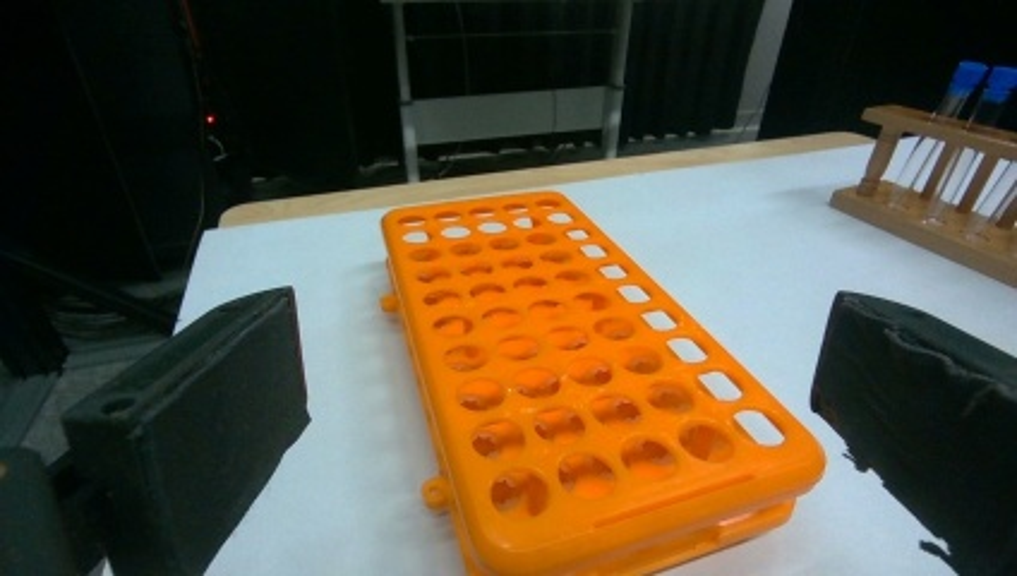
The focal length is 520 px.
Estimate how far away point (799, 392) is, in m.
0.268
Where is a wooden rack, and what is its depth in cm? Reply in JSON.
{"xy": [936, 226], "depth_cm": 39.8}
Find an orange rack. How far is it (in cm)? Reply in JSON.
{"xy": [576, 370], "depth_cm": 21.4}
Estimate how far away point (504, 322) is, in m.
0.239
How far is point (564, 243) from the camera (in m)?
0.298
